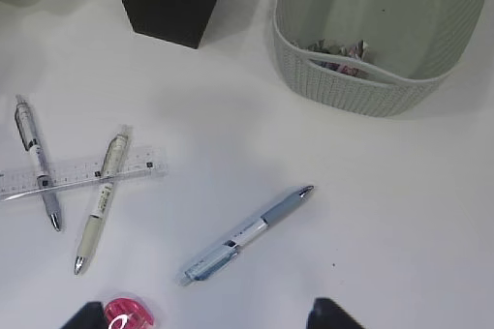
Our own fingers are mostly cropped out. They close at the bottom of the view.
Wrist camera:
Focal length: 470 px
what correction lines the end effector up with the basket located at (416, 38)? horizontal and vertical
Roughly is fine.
21 cm right / 4 cm up
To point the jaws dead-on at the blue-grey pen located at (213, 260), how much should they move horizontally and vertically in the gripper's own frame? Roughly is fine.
1 cm right / 14 cm down
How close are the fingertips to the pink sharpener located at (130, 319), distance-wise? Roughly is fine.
~29 cm
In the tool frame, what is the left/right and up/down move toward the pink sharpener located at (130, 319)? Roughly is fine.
6 cm left / 17 cm down
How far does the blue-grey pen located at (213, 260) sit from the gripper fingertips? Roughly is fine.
~29 cm
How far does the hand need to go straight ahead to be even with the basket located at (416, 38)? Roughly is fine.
~38 cm
